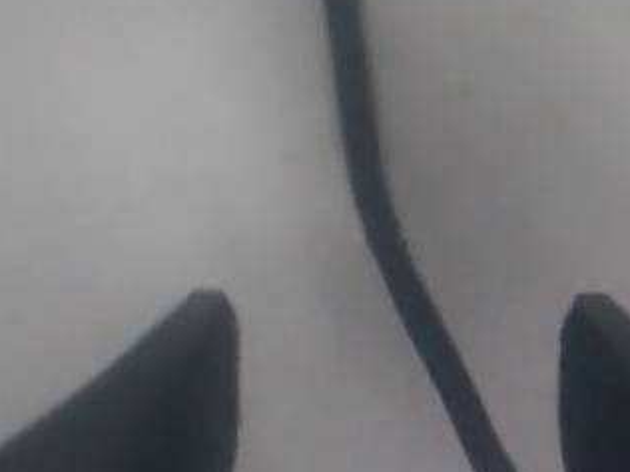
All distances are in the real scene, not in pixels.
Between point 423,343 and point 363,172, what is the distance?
0.115 feet

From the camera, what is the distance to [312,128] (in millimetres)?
193

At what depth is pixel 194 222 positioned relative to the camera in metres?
0.195

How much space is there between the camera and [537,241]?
189mm

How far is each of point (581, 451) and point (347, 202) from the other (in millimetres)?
91

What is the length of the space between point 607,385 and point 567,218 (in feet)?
0.308

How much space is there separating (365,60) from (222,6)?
31mm

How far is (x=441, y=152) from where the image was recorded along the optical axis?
0.191 meters

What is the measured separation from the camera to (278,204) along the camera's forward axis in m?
0.193

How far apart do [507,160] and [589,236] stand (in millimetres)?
22

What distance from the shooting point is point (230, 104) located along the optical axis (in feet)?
0.636

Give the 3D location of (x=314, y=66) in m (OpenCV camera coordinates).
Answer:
(0.000, -0.033, 0.193)

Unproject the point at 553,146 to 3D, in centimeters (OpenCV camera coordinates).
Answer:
(4.7, -1.7, 18.9)

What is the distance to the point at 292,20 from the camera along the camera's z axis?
0.633 feet

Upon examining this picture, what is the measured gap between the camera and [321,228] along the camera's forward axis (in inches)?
7.59

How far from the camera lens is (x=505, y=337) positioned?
0.190m

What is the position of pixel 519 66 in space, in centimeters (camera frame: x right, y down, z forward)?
(4.0, -3.3, 18.9)

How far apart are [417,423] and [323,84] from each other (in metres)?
0.068
